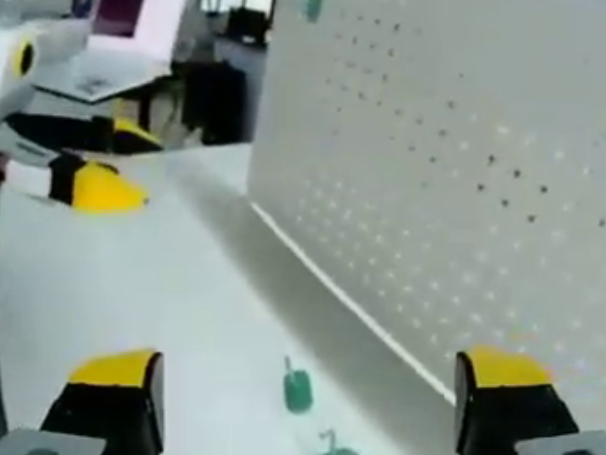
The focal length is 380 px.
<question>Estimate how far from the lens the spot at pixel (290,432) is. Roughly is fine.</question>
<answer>Its depth is about 0.29 metres.</answer>
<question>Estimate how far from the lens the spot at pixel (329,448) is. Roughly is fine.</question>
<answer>Its depth is about 0.28 metres.</answer>
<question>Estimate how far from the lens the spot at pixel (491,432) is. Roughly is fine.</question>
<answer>Its depth is about 0.07 metres.</answer>
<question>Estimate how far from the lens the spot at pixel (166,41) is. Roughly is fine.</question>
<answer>Its depth is about 0.76 metres.</answer>
